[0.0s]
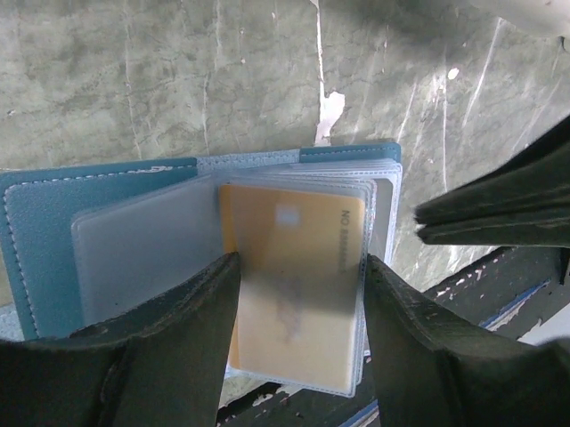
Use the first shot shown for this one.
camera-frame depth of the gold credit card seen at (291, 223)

139 millimetres

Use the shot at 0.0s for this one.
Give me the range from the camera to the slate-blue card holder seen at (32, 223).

120 millimetres

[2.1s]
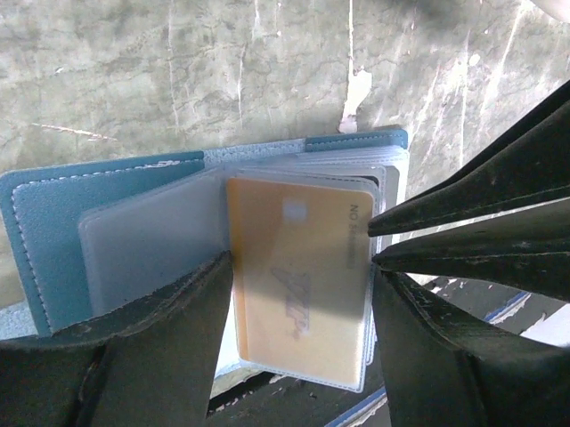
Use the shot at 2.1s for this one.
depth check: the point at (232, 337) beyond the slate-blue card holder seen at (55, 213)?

yes

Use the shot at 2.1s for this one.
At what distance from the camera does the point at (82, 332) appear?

76 millimetres

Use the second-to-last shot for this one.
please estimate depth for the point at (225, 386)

183 millimetres

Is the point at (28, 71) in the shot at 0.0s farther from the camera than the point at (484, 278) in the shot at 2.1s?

yes

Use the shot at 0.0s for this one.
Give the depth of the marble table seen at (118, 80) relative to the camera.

120 millimetres

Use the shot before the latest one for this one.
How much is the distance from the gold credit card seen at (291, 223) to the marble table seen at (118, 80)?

71 millimetres

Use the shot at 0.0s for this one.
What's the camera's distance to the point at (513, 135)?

242 millimetres

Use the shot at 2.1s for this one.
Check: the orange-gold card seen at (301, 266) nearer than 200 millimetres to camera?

yes

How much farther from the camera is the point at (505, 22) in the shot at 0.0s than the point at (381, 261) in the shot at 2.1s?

83 millimetres

